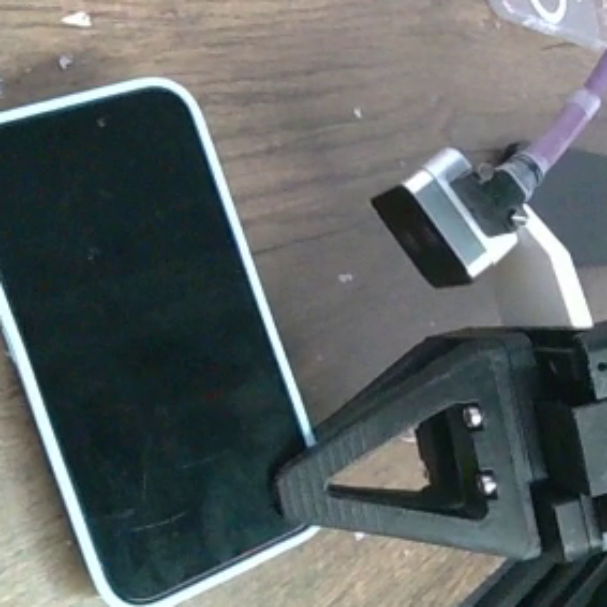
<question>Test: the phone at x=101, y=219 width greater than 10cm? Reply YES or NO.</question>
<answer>NO</answer>
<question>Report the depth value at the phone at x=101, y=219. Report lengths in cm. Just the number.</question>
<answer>25</answer>
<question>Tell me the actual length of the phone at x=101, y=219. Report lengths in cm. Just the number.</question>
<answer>15</answer>
